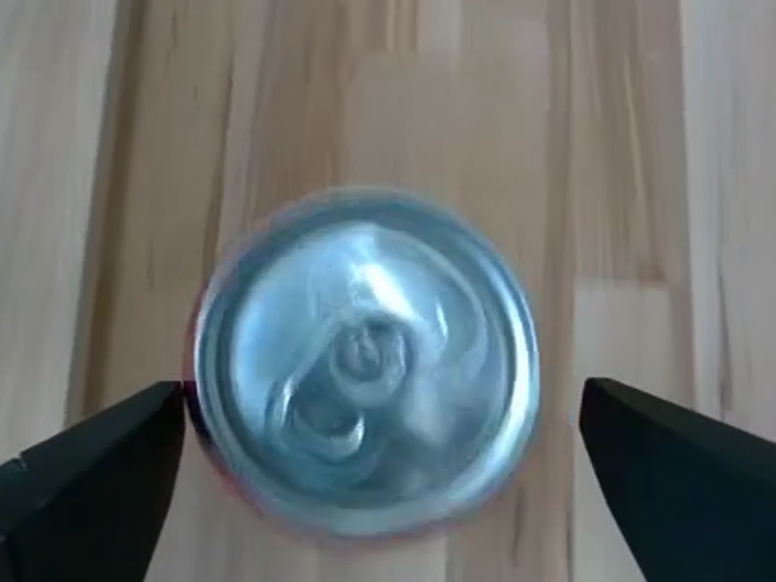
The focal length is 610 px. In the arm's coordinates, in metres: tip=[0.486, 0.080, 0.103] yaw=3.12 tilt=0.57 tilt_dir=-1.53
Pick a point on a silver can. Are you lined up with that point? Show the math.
Silver can: at (363, 361)
Where the gripper would land: (389, 409)
Error right in the image ≈ -0.004 m
Error up in the image ≈ 0.008 m
Image right, in the arm's axes = (cos(yaw), sin(yaw)) = (cos(3.12), sin(3.12)) = (-1.000, 0.022)
Image up, in the arm's axes = (-sin(yaw), cos(yaw)) = (-0.022, -1.000)
Move = error right × image right + error up × image up = -0.004 × (-1.000, 0.022) + 0.008 × (-0.022, -1.000) = (0.004, -0.008) m
New position = tip + move = (0.486, 0.080) + (0.004, -0.008) = (0.490, 0.072) m
Length of the move = √(0.004² + (-0.008)²) = 0.009 m
Lined up (within 0.02 m)? 0.009 < 0.02, so yes
